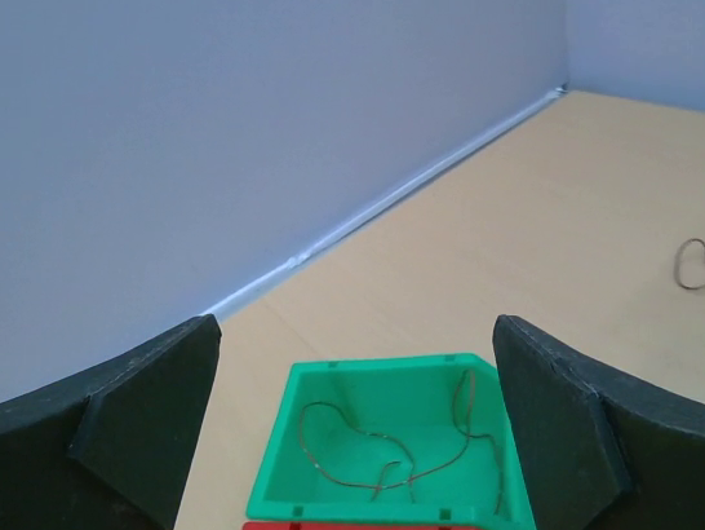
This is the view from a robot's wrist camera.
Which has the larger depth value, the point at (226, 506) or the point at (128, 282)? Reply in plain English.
That's the point at (128, 282).
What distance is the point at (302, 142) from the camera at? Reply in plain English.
It's about 0.590m away.
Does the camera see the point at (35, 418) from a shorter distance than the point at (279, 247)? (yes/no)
yes
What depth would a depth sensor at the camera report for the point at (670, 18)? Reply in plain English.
Close to 0.644m.
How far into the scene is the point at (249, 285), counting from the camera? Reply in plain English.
0.623m from the camera.
